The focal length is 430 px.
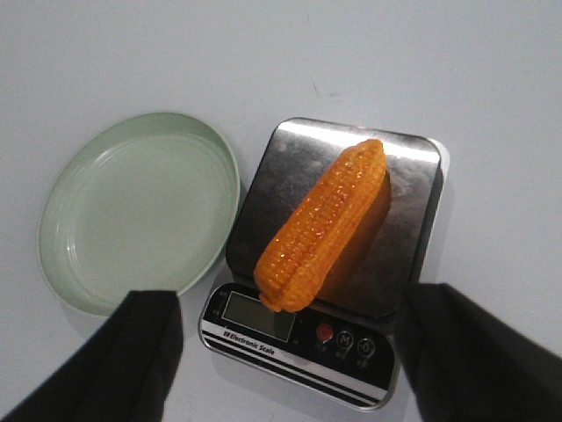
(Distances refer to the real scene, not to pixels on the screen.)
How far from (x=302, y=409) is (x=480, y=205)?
7.88 inches

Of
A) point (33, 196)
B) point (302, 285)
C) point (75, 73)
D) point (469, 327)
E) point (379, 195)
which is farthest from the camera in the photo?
point (75, 73)

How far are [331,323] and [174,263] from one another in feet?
0.483

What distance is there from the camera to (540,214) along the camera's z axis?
0.318m

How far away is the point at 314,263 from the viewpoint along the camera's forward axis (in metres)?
0.271

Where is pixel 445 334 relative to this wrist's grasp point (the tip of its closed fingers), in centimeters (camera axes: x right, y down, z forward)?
(3.5, -0.2, -1.8)

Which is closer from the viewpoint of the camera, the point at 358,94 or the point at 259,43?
the point at 358,94

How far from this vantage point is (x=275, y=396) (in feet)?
1.039

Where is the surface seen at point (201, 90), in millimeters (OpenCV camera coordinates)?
(-81, -115, 454)

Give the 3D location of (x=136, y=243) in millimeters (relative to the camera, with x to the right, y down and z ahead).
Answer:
(-127, 38, 390)

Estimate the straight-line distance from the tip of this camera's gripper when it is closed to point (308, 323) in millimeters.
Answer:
198

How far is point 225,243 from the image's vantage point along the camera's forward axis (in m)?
0.340

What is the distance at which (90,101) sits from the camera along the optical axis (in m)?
0.493

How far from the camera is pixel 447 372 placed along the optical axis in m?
0.100

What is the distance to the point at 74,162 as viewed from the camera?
0.424 metres

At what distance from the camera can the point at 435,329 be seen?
0.336 feet

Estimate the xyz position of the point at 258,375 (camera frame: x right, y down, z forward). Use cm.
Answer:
(-1.5, 13.1, 32.6)

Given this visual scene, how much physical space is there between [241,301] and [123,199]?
16.8cm

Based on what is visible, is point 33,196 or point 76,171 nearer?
point 76,171

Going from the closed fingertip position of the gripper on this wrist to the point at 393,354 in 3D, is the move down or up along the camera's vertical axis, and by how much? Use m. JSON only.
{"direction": "down", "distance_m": 0.068}

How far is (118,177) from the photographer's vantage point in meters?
0.425

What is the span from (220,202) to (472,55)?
25.9 cm

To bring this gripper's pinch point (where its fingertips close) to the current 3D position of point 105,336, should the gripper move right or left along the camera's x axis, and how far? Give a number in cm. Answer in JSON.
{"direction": "left", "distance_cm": 3.9}

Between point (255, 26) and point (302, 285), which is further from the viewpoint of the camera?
point (255, 26)

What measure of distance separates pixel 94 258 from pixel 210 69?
225 mm

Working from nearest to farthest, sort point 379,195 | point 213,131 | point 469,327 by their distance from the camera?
point 469,327 < point 379,195 < point 213,131

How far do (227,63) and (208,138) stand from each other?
107mm
